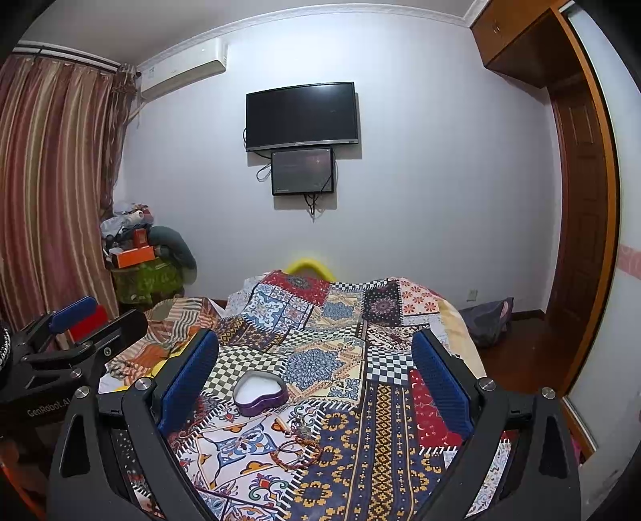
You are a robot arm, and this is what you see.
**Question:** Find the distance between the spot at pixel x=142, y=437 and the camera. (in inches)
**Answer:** Around 1.8 inches.

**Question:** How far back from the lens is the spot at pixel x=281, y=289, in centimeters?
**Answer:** About 87.8 centimeters.

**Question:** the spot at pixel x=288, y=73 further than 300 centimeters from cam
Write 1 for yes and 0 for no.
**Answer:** 0

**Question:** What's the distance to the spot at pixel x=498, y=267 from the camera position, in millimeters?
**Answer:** The spot at pixel x=498, y=267 sits about 1464 millimeters away.

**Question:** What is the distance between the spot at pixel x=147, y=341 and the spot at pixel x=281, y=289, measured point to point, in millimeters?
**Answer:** Straight line: 615 millimeters.

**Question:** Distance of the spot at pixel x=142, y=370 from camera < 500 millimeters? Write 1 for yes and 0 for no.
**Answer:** 0

